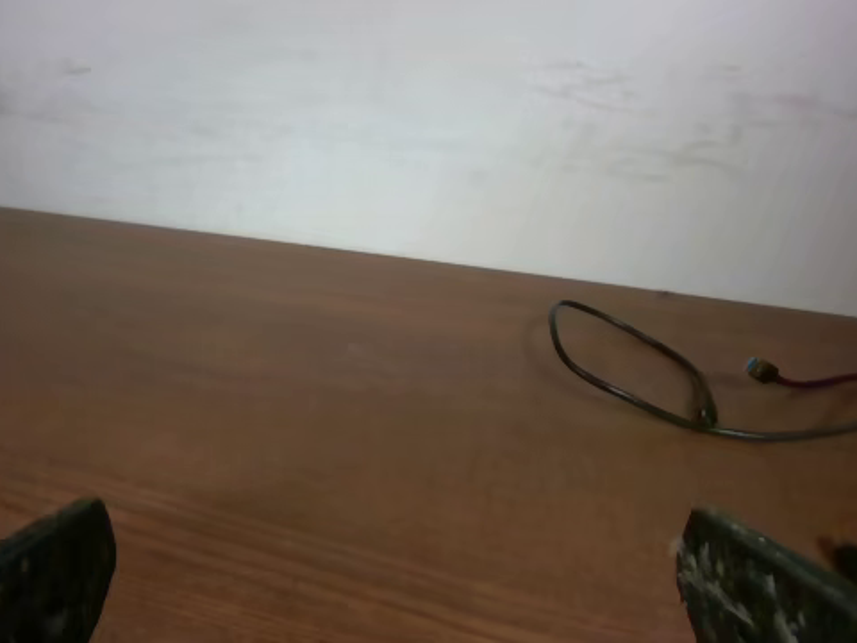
Question: How far ahead of the fingertips, along the gripper's axis, is the small plug?
Answer: 296 mm

Question: does the gripper need to shift right to line up with the small plug
Answer: Yes

